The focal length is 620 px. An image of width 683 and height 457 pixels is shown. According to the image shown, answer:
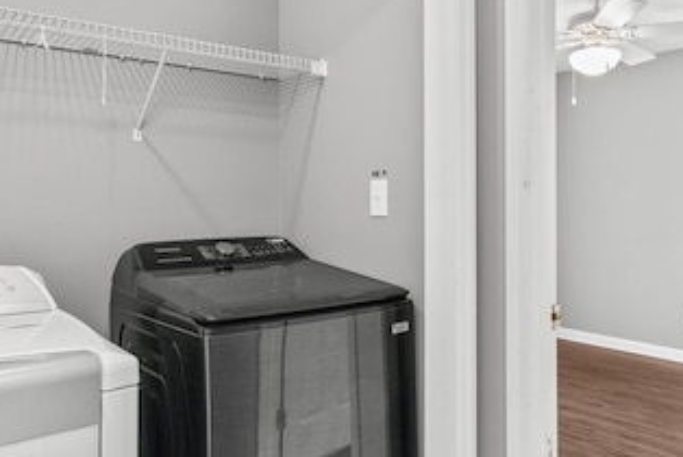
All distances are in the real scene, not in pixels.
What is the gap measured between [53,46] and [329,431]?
57.7 inches

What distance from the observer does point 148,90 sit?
83.3 inches

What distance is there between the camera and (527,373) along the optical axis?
1590mm

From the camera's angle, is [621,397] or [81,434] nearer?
[81,434]

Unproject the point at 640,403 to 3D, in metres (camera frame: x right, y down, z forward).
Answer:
(1.83, 1.07, 3.94)

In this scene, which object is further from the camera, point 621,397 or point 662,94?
point 662,94

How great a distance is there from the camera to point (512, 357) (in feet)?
5.25

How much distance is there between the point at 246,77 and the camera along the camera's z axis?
237cm

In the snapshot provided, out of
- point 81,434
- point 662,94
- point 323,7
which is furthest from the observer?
point 662,94

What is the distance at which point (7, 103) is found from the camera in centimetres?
187

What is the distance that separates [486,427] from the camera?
1.69m

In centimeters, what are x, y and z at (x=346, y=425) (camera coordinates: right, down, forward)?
(1, 53, 169)

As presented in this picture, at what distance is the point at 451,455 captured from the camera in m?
1.68

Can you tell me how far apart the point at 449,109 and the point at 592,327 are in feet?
14.9

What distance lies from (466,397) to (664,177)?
4.09 metres

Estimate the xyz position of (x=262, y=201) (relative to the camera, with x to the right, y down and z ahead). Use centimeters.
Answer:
(-32, -11, 244)

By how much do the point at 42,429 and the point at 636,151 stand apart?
509 cm

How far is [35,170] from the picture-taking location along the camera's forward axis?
194 centimetres

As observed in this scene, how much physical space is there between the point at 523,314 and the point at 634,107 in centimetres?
421

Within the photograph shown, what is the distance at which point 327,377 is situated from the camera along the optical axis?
5.40 ft

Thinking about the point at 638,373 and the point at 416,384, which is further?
the point at 638,373

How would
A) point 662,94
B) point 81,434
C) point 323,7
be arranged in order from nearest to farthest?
1. point 81,434
2. point 323,7
3. point 662,94

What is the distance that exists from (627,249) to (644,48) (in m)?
1.81
